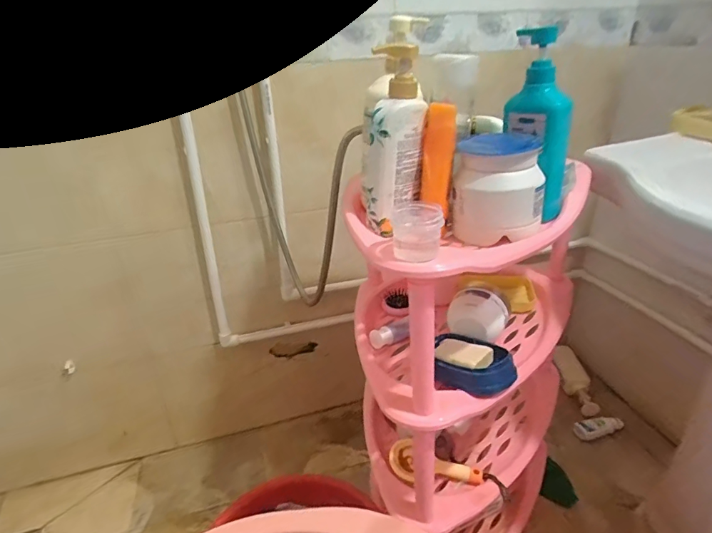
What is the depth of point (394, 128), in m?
0.535
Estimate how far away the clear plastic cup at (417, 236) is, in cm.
46.9
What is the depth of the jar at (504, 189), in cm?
56.2
